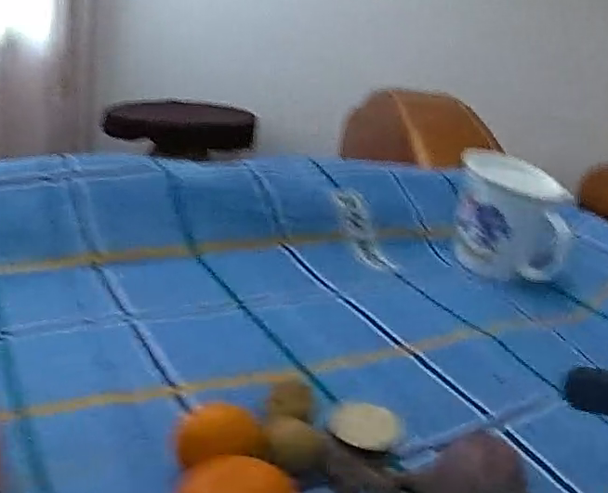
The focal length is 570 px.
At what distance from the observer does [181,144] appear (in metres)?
2.048

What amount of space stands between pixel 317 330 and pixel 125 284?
0.432ft

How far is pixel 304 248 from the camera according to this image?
0.468 meters

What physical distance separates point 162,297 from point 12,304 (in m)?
0.098

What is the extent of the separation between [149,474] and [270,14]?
2.458m

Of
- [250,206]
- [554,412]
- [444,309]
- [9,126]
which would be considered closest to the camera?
[554,412]

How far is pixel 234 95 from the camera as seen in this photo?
8.202 ft

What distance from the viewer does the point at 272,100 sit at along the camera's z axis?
8.262ft

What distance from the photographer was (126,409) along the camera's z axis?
0.827 ft

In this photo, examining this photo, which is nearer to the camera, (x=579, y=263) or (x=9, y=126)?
(x=579, y=263)

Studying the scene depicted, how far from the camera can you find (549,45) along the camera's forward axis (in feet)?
8.012

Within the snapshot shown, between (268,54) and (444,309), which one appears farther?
(268,54)

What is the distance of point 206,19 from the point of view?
2.392 metres

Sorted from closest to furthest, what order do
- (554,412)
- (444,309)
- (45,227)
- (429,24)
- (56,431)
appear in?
(56,431), (554,412), (45,227), (444,309), (429,24)

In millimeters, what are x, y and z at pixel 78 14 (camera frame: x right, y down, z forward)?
(-880, -1017, 2125)

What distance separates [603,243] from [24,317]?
0.524m

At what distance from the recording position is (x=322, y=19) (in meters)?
2.405

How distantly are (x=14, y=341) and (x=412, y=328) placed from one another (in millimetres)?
254

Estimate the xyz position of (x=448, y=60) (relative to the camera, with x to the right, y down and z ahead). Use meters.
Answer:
(0.687, -0.860, 2.469)

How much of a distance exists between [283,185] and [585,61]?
2.599 m

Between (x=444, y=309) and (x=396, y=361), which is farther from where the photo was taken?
(x=444, y=309)

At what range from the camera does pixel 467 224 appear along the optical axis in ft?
1.669

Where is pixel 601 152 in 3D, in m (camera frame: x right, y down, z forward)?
(1.534, -0.530, 2.610)
